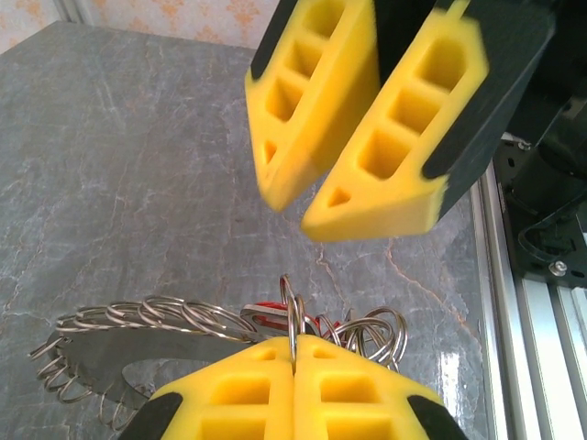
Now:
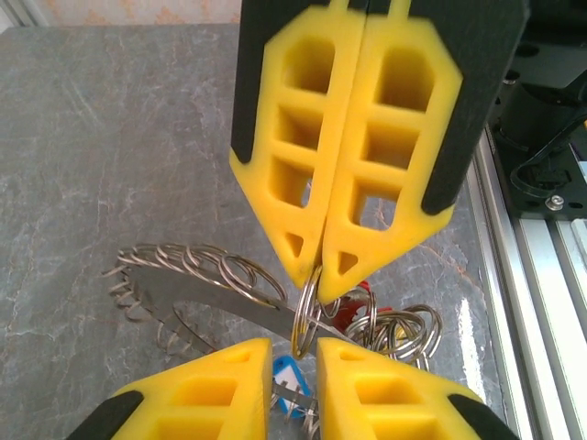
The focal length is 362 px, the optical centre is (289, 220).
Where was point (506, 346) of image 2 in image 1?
[498, 402]
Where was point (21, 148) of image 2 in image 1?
[49, 134]
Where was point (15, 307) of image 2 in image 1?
[17, 287]
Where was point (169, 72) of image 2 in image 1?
[202, 86]
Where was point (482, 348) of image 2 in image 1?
[475, 400]
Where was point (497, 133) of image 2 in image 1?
[509, 194]
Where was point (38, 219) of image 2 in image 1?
[55, 204]
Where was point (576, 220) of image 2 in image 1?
[577, 288]
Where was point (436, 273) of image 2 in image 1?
[436, 319]
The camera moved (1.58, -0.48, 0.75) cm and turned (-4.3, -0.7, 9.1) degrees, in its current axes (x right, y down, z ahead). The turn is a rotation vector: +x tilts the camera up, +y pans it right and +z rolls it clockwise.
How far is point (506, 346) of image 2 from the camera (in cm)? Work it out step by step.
Match in image 1: (498, 402)
Lens distortion: small
Corrected for the turn = (498, 402) rotated by (4.3, 0.7, -9.1) degrees = (521, 336)
Parallax in x = 521 - 506 = 15 px
Pixels from centre = 521 - 289 = 232 px
Depth = (focal length · move right - pixels from centre · move ahead) / parallax = (362 · 1.58 - 232 · 0.75) / 15 = (571.96 - 174) / 15 = 397.96 / 15 = 26.5 cm
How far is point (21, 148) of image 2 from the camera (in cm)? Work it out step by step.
Match in image 1: (49, 134)
Lens distortion: small
Corrected for the turn = (49, 134) rotated by (4.3, 0.7, -9.1) degrees = (39, 145)
Parallax in x = 39 - 21 = 18 px
Pixels from centre = 39 - 289 = -250 px
Depth = (focal length · move right - pixels from centre · move ahead) / parallax = (362 · 1.58 - (-250) · 0.75) / 18 = (571.96 - (-187.5)) / 18 = 759.46 / 18 = 42.2 cm
